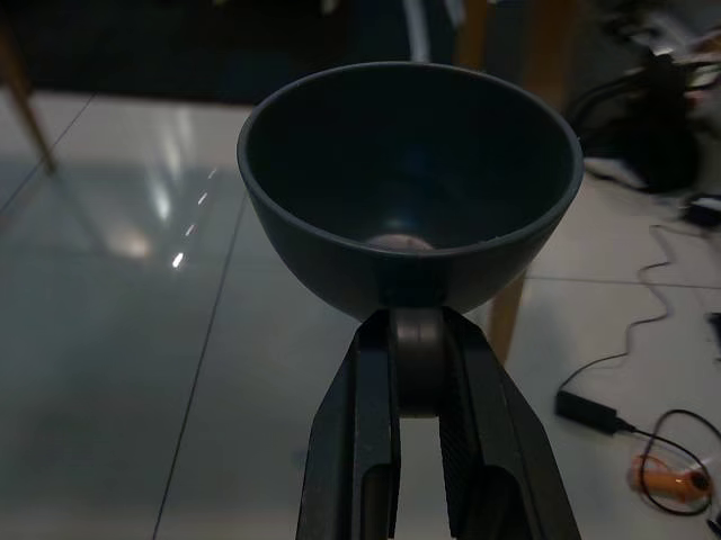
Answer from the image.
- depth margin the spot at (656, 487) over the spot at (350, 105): 57.7 cm
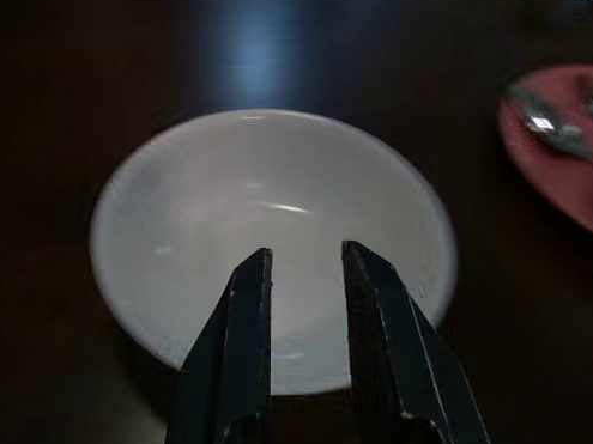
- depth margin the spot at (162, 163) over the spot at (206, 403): 16.2 cm
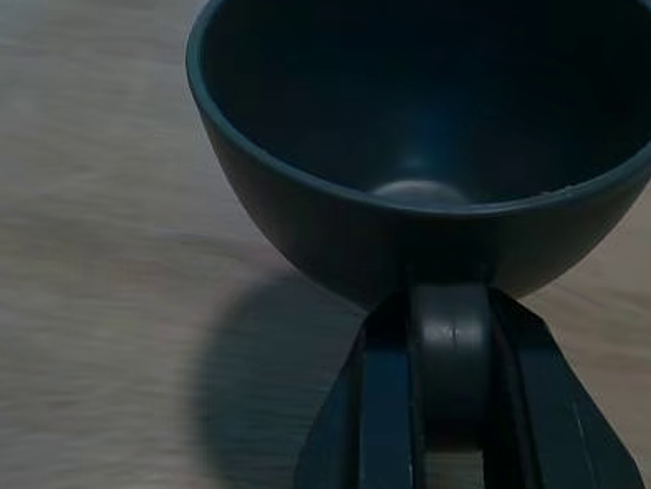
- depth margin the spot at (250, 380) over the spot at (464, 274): 8.7 cm
